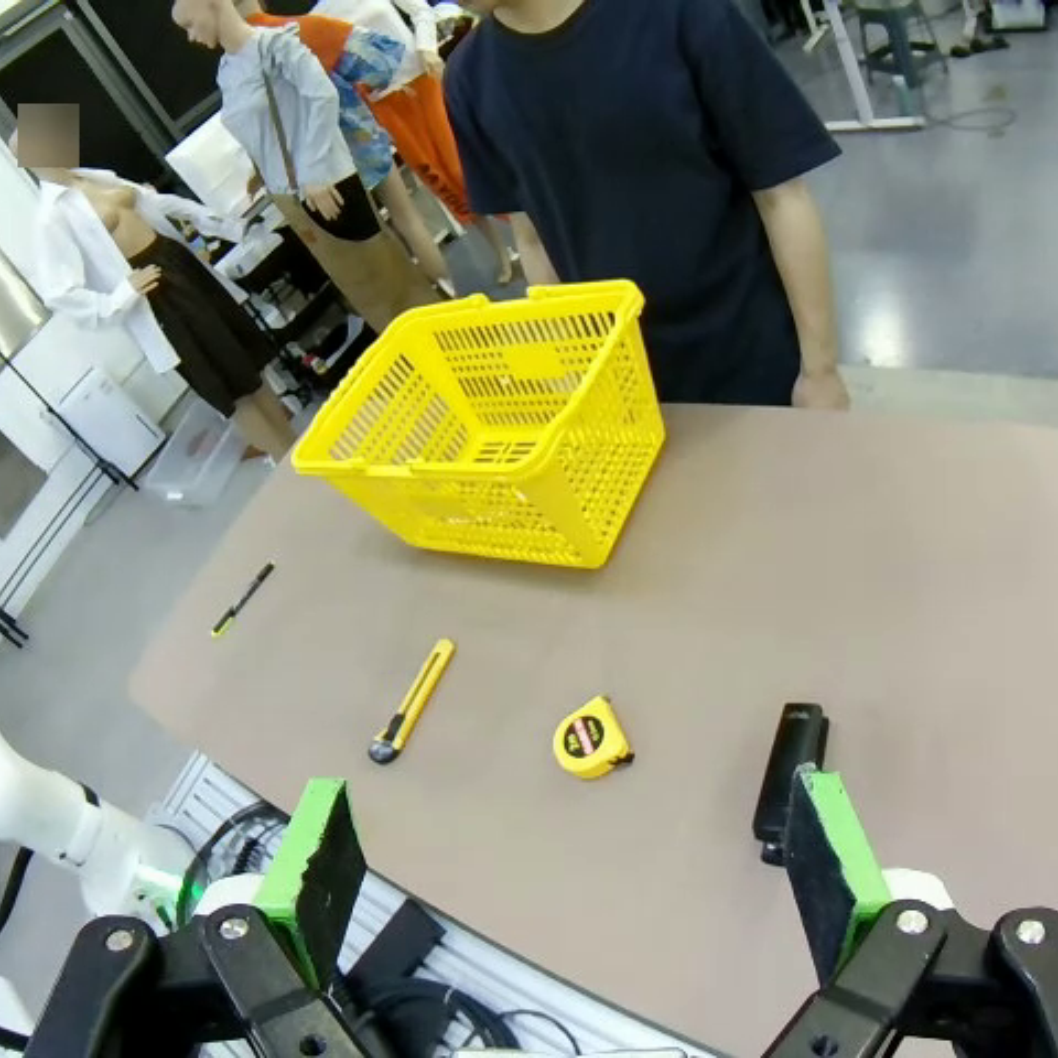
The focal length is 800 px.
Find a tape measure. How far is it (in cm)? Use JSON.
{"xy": [591, 741], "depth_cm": 65.3}
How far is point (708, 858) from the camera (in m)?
0.565
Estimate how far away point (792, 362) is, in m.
1.023
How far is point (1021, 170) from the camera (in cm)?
235.6
